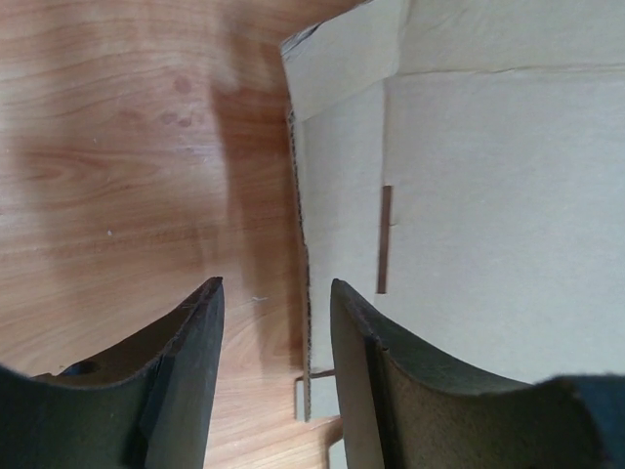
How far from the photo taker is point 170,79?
0.416 feet

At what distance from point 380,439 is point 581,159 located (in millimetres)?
186

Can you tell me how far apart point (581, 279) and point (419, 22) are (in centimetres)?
16.2

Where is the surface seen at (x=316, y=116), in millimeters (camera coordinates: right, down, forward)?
(1, -42, 152)

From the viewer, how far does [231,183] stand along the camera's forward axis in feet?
0.48

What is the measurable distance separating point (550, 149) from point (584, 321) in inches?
4.23

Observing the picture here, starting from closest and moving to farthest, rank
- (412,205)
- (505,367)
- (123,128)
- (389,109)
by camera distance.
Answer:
(123,128), (389,109), (412,205), (505,367)

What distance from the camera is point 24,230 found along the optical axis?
0.12 metres

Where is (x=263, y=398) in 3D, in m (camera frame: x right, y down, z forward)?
(-0.023, 0.073, 0.187)

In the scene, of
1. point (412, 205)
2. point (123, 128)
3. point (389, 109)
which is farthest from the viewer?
point (412, 205)

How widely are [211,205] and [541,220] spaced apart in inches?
6.33

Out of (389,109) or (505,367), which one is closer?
(389,109)

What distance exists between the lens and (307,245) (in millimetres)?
172

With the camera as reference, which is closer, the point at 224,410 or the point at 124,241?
the point at 124,241

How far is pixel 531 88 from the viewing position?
0.19m

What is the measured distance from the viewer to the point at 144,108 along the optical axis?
125mm

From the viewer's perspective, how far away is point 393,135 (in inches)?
6.80

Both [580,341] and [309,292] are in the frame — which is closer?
[309,292]

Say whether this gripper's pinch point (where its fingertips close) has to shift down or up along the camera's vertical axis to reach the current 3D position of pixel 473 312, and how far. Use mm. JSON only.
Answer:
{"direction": "down", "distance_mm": 21}

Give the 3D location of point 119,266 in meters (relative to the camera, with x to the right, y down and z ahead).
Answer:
(-0.065, 0.011, 0.136)

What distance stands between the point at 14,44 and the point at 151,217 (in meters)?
0.06

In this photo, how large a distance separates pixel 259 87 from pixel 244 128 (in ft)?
0.05

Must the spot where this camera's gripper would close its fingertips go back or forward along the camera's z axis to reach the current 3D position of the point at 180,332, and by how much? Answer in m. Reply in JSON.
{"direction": "back", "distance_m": 0.055}

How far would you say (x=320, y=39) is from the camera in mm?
136

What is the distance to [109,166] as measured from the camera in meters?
0.12

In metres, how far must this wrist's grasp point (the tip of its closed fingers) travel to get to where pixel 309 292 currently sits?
0.04

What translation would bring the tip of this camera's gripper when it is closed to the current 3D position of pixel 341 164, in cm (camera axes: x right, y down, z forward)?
(2.4, -4.6, 1.7)
